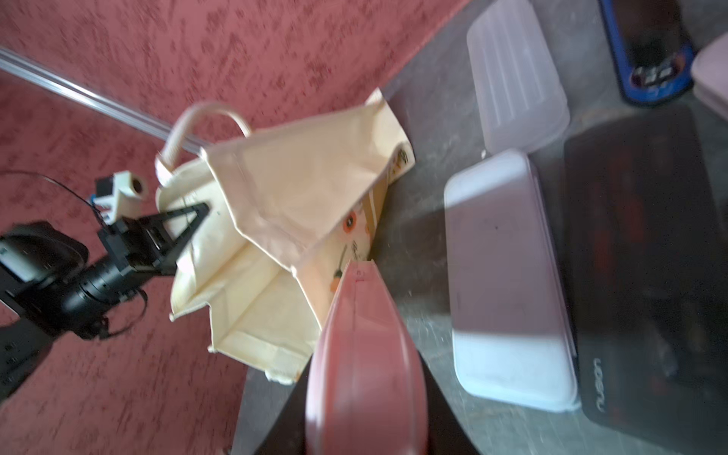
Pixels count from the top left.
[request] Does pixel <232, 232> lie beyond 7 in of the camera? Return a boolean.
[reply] True
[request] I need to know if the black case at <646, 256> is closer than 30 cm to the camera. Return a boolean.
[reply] True
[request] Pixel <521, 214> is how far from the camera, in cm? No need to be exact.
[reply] The estimated depth of pixel <521, 214> from the camera is 22 cm.
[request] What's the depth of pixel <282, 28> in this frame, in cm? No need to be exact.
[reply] The depth of pixel <282, 28> is 49 cm.
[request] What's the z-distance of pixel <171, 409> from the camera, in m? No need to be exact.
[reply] The distance from the camera to pixel <171, 409> is 0.59 m.
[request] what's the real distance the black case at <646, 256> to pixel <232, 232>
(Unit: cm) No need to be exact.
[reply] The black case at <646, 256> and pixel <232, 232> sit about 42 cm from each other.
